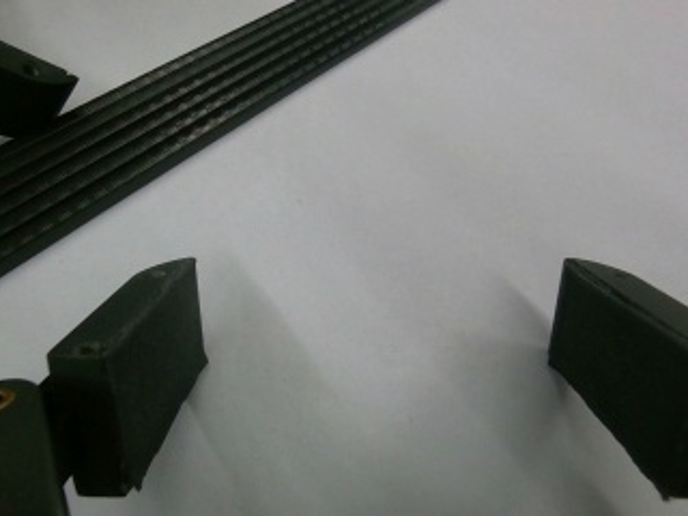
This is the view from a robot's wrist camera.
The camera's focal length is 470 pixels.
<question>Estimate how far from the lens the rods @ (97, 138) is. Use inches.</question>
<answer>roughly 4.9 inches</answer>
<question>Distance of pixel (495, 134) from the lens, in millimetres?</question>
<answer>roughly 130 millimetres</answer>
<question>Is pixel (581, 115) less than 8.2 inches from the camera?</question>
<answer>yes</answer>
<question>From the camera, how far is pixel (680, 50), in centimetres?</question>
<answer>roughly 14.8 centimetres</answer>
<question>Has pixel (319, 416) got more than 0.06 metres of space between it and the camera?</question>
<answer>yes</answer>
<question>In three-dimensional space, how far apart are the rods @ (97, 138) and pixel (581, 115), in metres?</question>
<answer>roughly 0.135 metres</answer>
